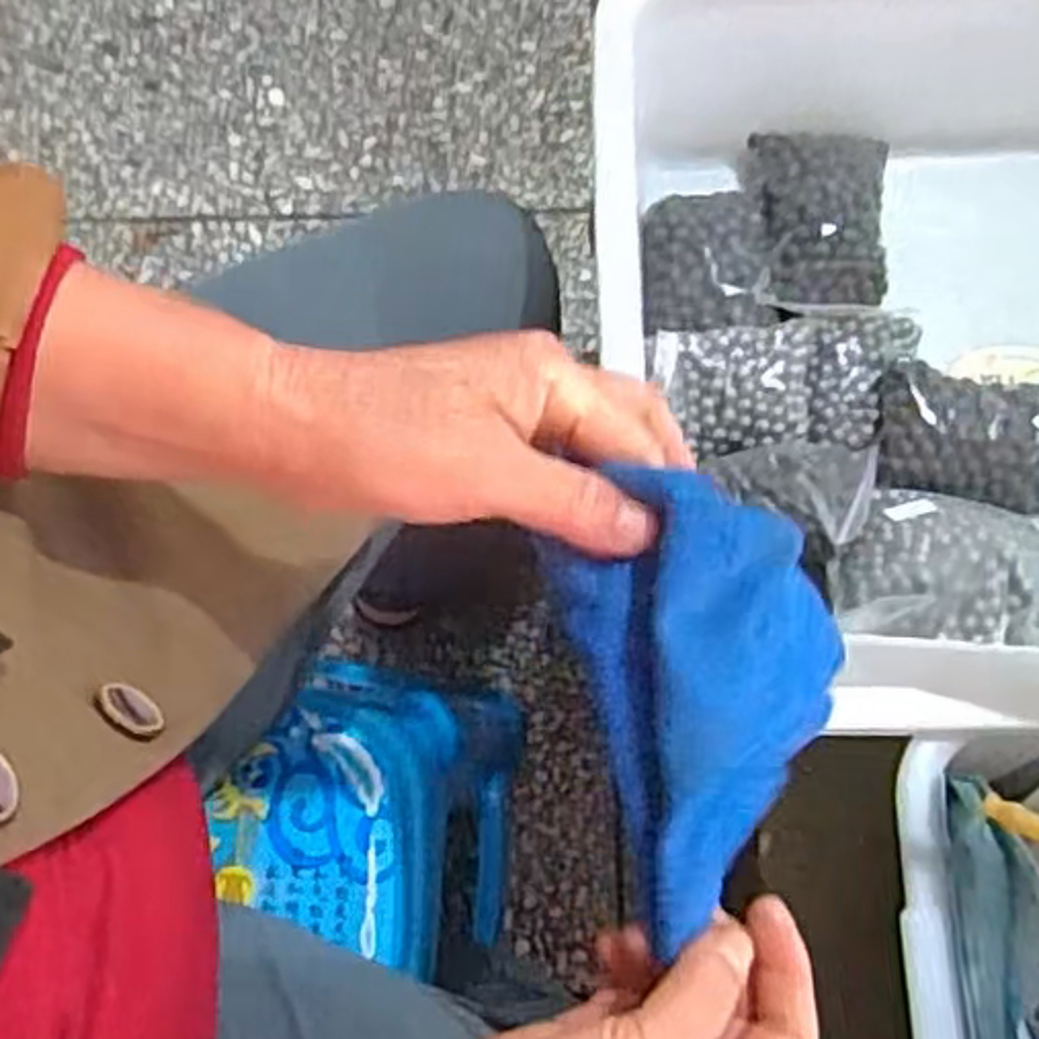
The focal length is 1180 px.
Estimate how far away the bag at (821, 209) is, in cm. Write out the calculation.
Endpoints: (810, 132), (810, 306)
True span ≈ 9.0 cm
Span in pixels = 306 - 132 = 174 px
Depth = focal length * true span / span in pixels = 1180 * 9.0 / 174 = 61.0 cm
